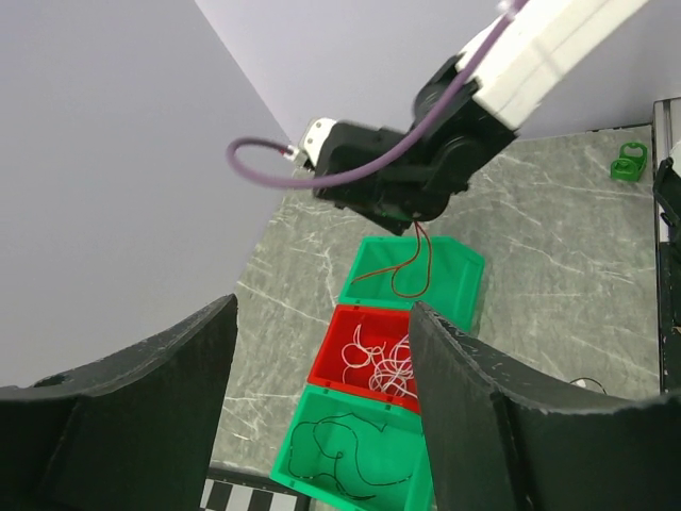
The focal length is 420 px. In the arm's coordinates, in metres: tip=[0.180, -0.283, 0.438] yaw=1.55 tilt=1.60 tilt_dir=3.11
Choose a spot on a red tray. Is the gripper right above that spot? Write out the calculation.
Red tray: at (384, 325)
Going straight down, the gripper lands: below the picture
Gap right in the picture: about -0.110 m
Gap up in the picture: about 0.233 m
Picture right, in the arm's axes = (cos(yaw), sin(yaw)) = (cos(1.55), sin(1.55)) = (0.021, 1.000)
Picture up, in the arm's axes = (-sin(yaw), cos(yaw)) = (-1.000, 0.021)
Move = gap right * picture right + gap up * picture up = -0.110 * (0.021, 1.000) + 0.233 * (-1.000, 0.021) = (-0.235, -0.105) m
Goal = tip + move = (0.180, -0.283) + (-0.235, -0.105) = (-0.055, -0.388) m
Length of the move = sqrt((-0.235)^2 + (-0.105)^2) = 0.257 m
Lined up (within 0.02 m)? 0.257 >= 0.02, so no
